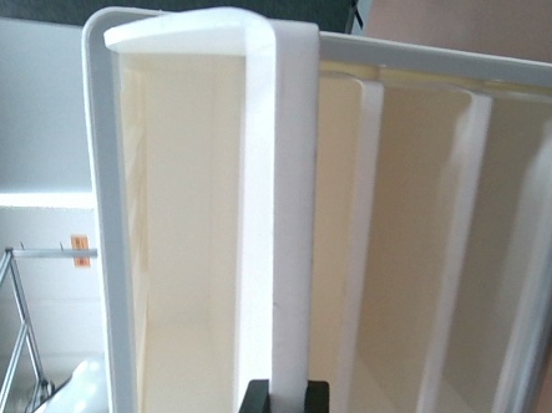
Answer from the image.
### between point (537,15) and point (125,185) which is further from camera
Point (537,15) is more distant.

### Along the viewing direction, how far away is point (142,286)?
Somewhere near 27.4 cm.

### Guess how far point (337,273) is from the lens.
Close to 28.8 cm.

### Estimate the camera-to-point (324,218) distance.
Maybe 28.1 cm.

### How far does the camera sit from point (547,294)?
About 30.8 cm from the camera.

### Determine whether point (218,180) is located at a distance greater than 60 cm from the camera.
nope

